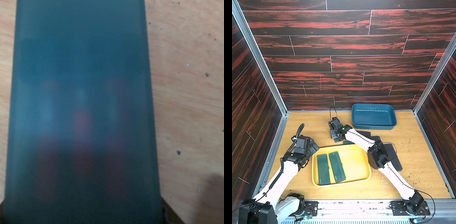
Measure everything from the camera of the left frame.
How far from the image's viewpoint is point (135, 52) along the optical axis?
0.322 ft

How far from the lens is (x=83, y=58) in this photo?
93 millimetres

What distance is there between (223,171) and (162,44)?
80 mm

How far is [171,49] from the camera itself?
129 mm

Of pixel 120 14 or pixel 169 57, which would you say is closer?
pixel 120 14

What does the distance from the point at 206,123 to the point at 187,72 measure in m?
0.03

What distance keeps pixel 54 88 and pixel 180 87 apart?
3.19 inches

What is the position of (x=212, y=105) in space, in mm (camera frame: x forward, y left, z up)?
(127, -60, 4)

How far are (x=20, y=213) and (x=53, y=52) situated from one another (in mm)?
72

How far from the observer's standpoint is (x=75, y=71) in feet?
0.30

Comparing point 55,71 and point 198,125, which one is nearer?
point 55,71

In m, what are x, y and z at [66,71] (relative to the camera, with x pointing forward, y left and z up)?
(0.090, 0.024, 0.020)

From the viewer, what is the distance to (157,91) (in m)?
0.12

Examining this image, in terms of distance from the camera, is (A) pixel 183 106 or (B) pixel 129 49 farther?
(A) pixel 183 106

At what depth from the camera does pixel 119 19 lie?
100 mm

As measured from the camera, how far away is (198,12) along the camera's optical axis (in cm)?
13.7

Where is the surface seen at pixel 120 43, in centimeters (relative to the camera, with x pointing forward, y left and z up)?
(9.8, -0.4, 3.5)

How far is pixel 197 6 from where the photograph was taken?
13.7 centimetres

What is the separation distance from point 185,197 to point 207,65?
78 mm

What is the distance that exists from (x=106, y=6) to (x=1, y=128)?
93 mm

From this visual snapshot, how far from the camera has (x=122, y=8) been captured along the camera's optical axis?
0.333 feet
